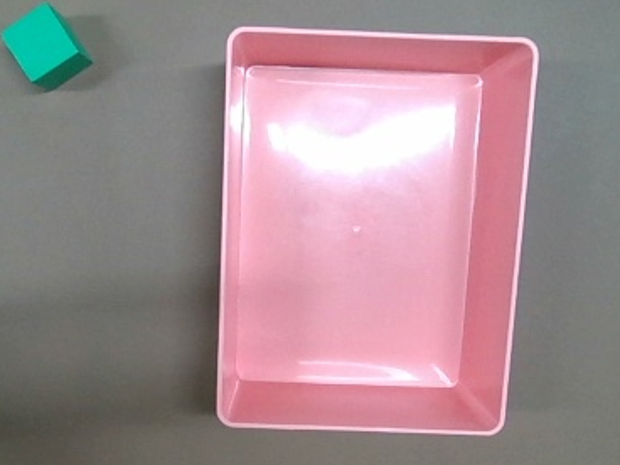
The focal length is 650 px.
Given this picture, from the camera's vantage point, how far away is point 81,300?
617mm

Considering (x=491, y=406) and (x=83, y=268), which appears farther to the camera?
(x=83, y=268)

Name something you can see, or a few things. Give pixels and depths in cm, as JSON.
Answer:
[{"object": "pink bin", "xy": [516, 231], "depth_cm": 54.1}]

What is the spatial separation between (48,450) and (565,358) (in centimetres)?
52.5

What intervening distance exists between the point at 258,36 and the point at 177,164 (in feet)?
0.50

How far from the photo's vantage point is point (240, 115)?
0.60 m

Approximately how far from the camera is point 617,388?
2.154ft

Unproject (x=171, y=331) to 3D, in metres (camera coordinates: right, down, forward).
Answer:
(-0.136, 0.096, 0.625)

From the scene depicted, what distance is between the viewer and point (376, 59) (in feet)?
1.92

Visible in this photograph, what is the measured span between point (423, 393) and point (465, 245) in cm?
14.7

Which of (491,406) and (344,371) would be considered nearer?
(491,406)

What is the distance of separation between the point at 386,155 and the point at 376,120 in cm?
3.4

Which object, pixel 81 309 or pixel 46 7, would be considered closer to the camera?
pixel 46 7

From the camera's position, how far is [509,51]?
548 mm

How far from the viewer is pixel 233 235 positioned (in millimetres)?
568

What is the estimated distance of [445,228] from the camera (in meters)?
0.63

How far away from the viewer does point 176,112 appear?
60.9 cm

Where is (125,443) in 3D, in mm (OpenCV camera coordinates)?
(-186, 213, 631)
